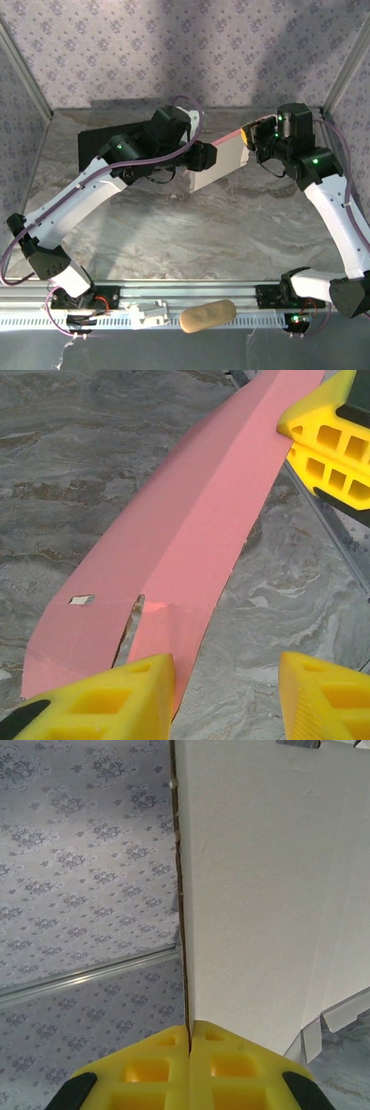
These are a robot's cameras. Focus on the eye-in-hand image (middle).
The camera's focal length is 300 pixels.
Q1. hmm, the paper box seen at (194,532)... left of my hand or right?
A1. I'd say left.

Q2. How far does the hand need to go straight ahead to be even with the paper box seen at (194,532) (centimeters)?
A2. About 4.1 centimeters, forward only.

